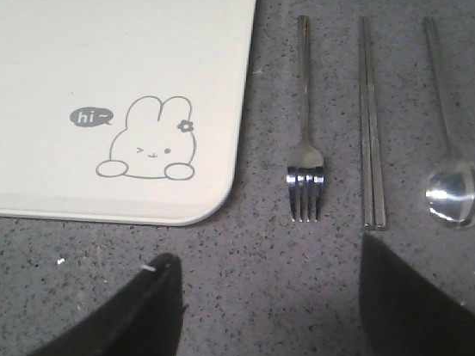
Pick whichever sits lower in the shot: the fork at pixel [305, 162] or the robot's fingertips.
the robot's fingertips
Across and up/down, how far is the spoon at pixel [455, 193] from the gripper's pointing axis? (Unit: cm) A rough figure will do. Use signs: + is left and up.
-12, -4
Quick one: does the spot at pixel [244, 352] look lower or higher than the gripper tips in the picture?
lower
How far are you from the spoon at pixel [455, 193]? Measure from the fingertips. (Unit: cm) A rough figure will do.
20
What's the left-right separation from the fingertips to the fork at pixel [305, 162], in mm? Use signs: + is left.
-23
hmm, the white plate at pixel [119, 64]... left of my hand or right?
left
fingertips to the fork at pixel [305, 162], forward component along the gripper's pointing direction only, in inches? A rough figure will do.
7
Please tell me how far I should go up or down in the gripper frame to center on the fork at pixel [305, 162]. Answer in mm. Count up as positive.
-29
